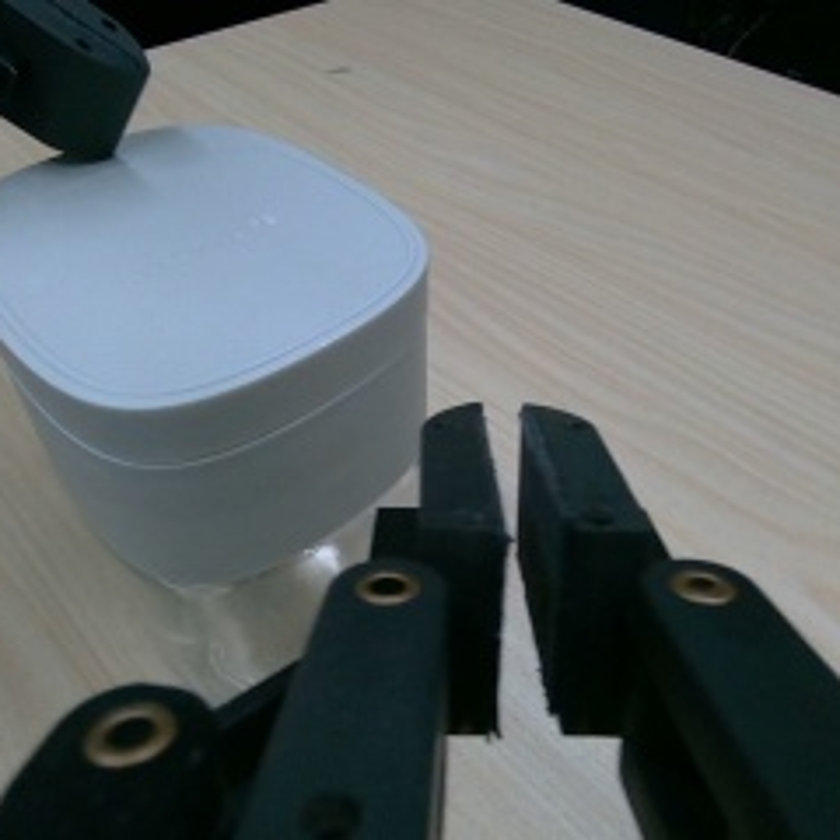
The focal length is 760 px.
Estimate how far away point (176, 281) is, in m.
0.131
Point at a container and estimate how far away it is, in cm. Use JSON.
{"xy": [194, 330], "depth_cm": 12.3}
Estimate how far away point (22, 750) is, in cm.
18.7
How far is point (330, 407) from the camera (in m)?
0.130
